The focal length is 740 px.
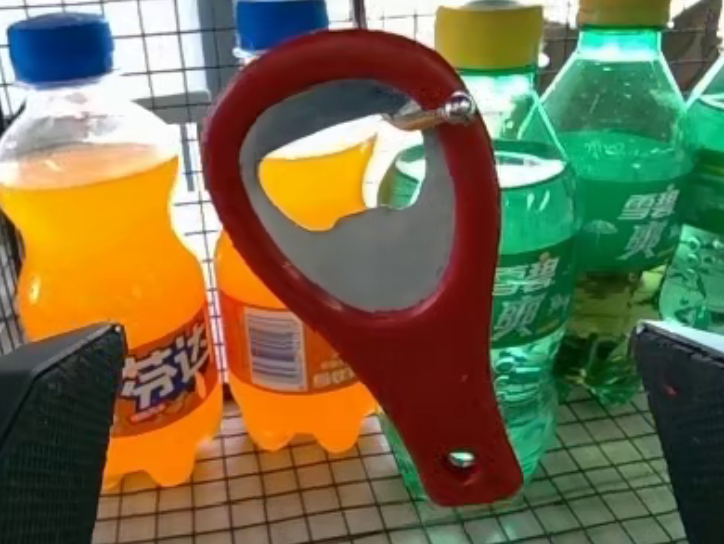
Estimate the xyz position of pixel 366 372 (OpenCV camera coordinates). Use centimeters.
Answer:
(0.1, 2.0, 14.9)

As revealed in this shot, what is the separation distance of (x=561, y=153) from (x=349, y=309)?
0.371ft

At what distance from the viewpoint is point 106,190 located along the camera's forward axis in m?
0.21

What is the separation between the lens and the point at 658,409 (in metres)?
0.10

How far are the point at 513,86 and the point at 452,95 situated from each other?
106mm

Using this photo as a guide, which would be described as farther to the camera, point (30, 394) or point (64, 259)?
point (64, 259)

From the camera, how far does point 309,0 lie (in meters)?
0.23

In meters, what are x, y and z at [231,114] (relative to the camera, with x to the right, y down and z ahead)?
(-0.023, -0.028, 0.129)

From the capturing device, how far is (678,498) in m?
0.09

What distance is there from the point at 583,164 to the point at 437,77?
161 millimetres

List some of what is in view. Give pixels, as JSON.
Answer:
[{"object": "red bottle opener", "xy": [361, 249]}]

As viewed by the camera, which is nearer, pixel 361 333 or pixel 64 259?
pixel 361 333

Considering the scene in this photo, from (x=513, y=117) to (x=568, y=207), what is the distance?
0.03 m

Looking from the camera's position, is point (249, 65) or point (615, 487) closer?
point (249, 65)

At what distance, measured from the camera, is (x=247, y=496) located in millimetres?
259

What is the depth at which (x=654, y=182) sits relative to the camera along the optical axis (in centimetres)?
26.3

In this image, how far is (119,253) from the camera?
0.22m

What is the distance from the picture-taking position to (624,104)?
0.27 meters
